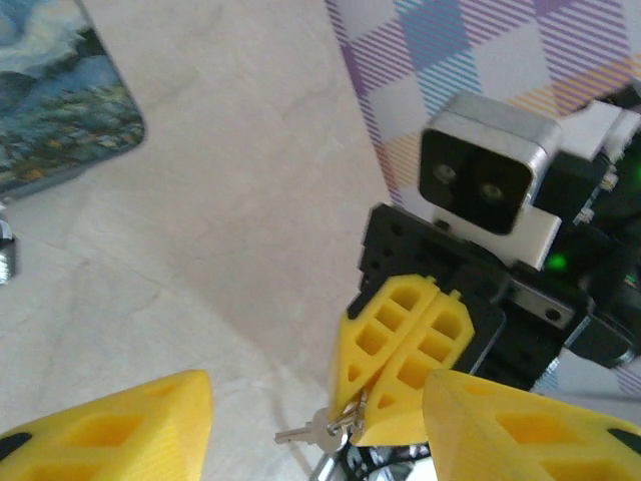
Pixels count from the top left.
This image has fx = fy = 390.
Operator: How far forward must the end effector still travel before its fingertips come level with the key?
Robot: 1.6 in
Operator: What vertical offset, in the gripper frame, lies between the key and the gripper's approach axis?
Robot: 2.7 in down
